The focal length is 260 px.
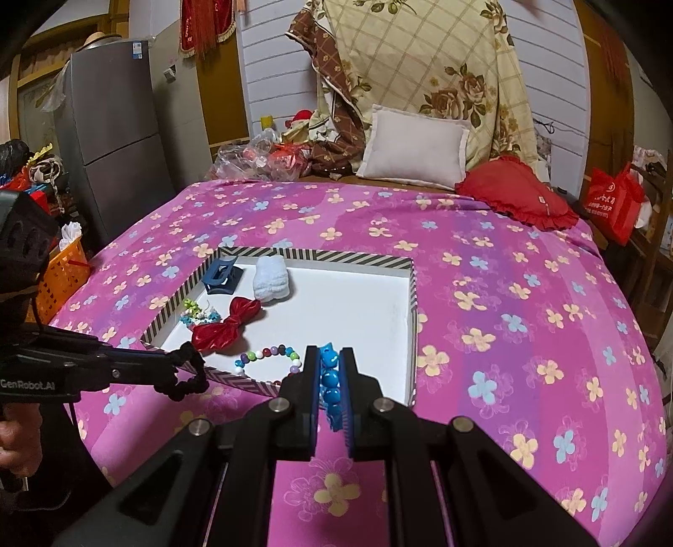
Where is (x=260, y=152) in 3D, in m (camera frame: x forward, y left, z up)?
(0.983, 0.280, 0.590)

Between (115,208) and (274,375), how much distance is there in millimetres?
1405

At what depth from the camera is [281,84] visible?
985 millimetres

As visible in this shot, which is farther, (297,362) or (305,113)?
(305,113)

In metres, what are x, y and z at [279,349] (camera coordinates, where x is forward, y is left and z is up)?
(0.285, 0.051, -0.070)

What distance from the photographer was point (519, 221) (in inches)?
20.12

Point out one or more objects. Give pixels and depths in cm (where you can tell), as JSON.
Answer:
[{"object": "white pillow", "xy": [414, 145], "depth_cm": 81.2}, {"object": "black scrunchie", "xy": [187, 375]}, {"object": "red cushion", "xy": [517, 191], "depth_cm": 54.2}, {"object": "orange basket", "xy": [63, 273]}, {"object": "grey fridge", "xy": [114, 139]}, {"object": "multicolour bead bracelet", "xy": [269, 358]}]

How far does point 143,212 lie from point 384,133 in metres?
1.35

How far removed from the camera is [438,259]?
410 mm

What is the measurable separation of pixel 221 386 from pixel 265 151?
101.9cm

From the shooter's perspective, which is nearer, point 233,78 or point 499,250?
point 499,250

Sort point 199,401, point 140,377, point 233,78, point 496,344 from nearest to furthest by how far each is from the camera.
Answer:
point 140,377 < point 199,401 < point 496,344 < point 233,78

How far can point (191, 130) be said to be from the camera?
1325mm

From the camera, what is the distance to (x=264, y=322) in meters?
0.33

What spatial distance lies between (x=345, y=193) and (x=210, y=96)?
1.22 m

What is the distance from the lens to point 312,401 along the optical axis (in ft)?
0.26

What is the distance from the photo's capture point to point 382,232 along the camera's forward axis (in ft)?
1.63

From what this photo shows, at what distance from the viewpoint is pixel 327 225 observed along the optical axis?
51.7 cm
